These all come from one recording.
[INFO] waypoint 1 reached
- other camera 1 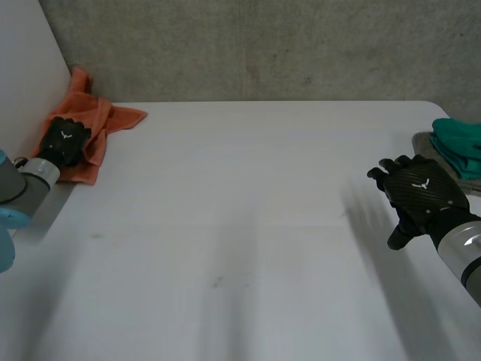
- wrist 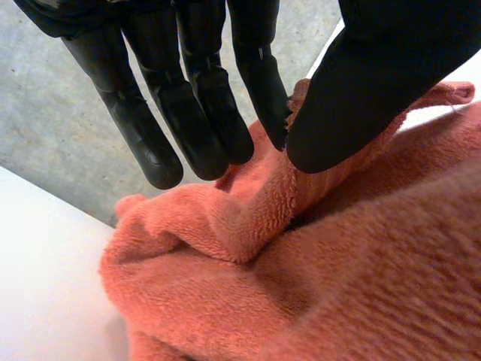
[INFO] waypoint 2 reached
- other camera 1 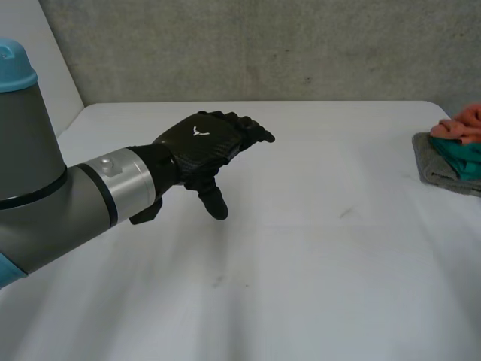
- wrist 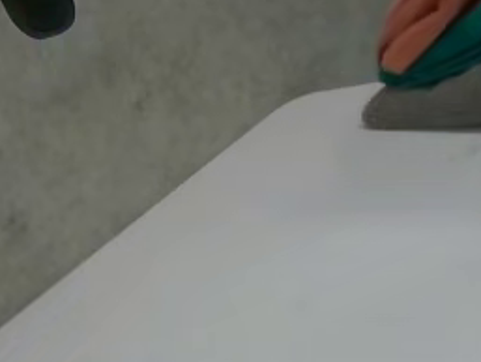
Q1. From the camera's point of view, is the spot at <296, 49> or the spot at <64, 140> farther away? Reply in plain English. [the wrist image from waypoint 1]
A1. The spot at <296, 49> is more distant.

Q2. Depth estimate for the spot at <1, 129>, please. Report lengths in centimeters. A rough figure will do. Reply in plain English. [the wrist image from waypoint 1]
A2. That's 39 cm.

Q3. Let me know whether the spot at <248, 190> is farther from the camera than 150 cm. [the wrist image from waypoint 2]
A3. no

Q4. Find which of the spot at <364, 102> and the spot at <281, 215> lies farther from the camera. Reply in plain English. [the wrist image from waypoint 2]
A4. The spot at <364, 102> is the farther one.

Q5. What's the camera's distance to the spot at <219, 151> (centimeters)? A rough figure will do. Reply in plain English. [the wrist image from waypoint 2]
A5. The camera is 94 cm from the spot at <219, 151>.

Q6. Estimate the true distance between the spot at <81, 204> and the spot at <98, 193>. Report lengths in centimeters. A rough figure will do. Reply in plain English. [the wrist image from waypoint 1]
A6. That's roughly 3 cm.

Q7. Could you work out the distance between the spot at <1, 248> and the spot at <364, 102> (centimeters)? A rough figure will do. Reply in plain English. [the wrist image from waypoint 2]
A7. Straight line: 42 cm.

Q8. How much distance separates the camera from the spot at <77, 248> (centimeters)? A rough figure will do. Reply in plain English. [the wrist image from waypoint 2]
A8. Maybe 79 cm.

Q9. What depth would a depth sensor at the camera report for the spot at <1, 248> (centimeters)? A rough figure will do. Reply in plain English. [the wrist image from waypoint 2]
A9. 74 cm, roughly.

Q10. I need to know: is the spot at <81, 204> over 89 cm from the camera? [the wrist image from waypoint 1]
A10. no

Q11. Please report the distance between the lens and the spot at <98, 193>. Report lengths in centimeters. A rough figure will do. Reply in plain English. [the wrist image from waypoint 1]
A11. 42 cm, roughly.

